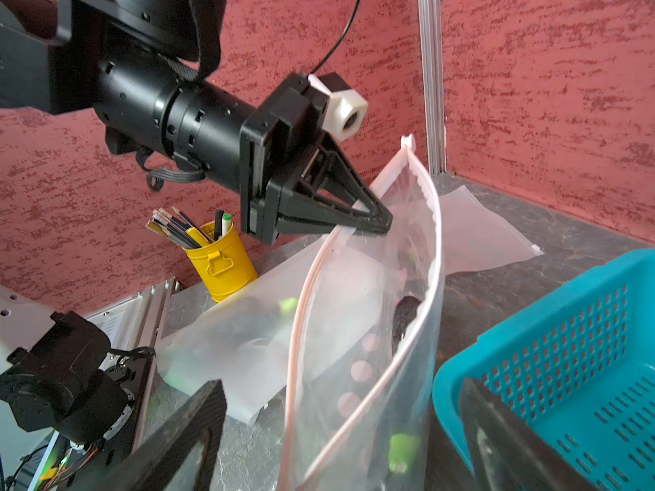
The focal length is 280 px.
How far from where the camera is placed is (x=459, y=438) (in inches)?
6.83

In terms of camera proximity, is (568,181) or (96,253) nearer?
(568,181)

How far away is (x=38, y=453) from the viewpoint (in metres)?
0.35

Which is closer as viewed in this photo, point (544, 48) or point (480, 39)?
point (544, 48)

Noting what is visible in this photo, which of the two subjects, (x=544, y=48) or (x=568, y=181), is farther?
(x=568, y=181)

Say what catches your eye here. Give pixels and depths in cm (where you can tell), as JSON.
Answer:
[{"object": "white slider", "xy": [407, 140]}, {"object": "teal perforated basket", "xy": [591, 365], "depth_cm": 24.8}, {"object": "dark eggplant", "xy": [406, 317]}, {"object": "yellow pencil cup", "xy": [217, 264], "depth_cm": 48.1}]

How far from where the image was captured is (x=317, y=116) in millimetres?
171

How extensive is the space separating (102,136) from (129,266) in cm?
24.6

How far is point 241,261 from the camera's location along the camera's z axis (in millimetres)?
513

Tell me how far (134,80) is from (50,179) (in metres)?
0.50

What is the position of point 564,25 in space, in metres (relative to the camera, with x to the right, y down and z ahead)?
(0.354, -0.307, 0.387)

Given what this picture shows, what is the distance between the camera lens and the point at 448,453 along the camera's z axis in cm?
25.3

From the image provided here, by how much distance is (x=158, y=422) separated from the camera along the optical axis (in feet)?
1.20

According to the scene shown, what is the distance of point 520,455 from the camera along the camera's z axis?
0.06 m

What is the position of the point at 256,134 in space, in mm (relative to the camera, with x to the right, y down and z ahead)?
(-36, -53, 142)

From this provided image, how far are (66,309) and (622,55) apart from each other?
103.5 cm

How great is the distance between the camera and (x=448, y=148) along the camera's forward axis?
2.355 feet

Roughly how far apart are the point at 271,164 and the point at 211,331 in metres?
0.33
